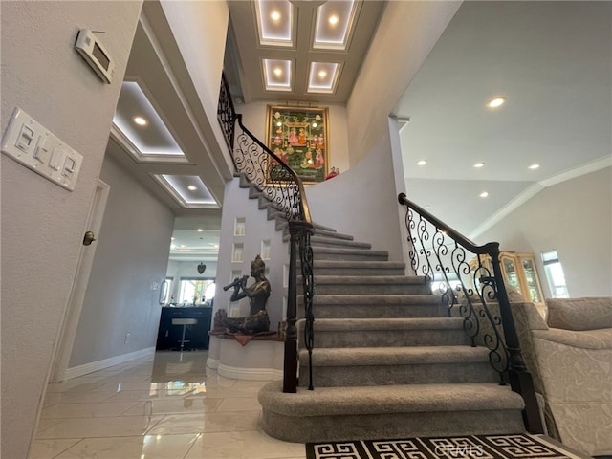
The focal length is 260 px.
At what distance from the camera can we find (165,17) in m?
2.05

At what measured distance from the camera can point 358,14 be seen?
463 cm

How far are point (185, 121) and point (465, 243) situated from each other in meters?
3.18

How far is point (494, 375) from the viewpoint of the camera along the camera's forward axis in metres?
1.73

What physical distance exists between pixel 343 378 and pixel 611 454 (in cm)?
145

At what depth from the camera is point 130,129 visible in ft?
11.2

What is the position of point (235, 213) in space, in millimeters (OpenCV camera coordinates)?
(-1147, -257, 4207)

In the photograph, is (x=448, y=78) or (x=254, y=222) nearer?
(x=448, y=78)

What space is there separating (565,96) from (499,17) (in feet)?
5.04

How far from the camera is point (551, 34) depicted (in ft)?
7.66

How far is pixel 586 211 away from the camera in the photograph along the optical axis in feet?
15.9

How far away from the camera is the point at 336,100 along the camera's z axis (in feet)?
21.2

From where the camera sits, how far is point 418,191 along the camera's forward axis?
5609 millimetres

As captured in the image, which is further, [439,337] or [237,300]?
[237,300]

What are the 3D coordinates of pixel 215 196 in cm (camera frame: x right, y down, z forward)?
(-178, -65, 507)

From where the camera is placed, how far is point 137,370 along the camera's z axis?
11.4 ft

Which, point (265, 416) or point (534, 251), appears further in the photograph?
point (534, 251)

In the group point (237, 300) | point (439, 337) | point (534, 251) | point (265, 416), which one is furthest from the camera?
point (534, 251)

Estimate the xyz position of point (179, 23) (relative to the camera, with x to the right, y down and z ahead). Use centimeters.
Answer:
(-115, -187, 234)

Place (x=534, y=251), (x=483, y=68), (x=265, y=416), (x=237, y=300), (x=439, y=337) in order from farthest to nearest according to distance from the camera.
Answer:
(x=534, y=251)
(x=237, y=300)
(x=483, y=68)
(x=439, y=337)
(x=265, y=416)

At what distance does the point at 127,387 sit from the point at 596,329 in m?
3.95

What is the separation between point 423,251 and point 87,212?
120 inches

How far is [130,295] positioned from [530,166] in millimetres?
7363
